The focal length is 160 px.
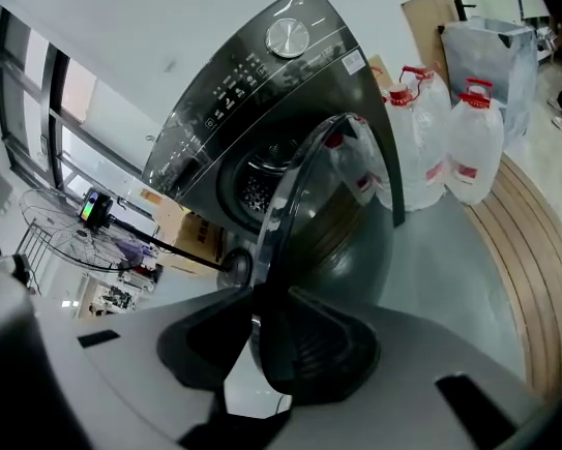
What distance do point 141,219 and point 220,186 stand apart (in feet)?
9.217

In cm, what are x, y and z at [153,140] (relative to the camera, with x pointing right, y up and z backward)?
(-52.7, 34.7, -47.5)

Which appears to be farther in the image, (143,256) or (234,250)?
(143,256)

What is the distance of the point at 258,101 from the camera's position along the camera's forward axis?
0.222 m

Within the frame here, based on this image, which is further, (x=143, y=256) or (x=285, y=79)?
(x=143, y=256)

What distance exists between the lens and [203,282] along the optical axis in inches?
56.92

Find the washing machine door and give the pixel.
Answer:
(328, 207)

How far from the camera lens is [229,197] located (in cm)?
41.9

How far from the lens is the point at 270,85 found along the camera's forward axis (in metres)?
0.201

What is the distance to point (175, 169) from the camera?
32.0cm

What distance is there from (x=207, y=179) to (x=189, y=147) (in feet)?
0.309

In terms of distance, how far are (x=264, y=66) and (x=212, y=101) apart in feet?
0.350

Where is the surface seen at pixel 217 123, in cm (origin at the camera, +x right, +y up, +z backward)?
(-11.6, 18.9, -24.3)

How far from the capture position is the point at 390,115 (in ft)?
1.189

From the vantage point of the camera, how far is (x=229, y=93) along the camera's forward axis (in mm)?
203

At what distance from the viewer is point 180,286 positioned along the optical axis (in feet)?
5.728

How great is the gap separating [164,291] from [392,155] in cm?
302.7

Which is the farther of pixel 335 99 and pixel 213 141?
pixel 213 141
